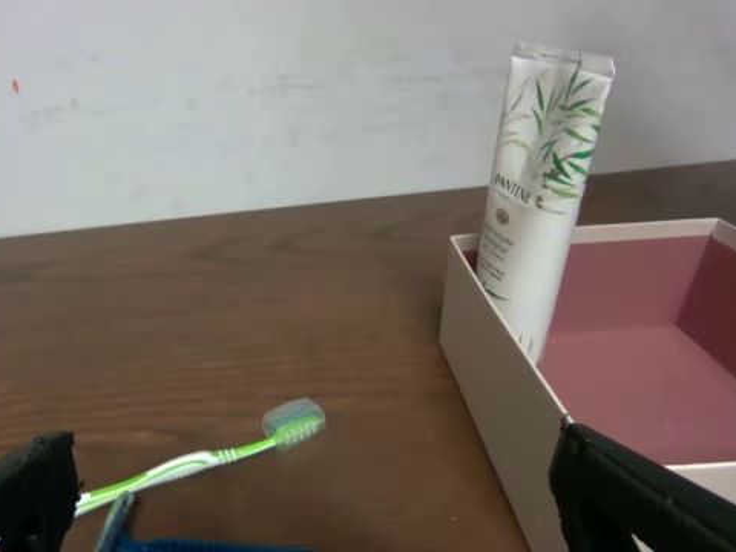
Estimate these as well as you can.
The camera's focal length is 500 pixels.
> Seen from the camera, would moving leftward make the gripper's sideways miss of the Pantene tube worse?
Yes
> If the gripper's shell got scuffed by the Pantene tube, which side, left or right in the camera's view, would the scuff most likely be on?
Right
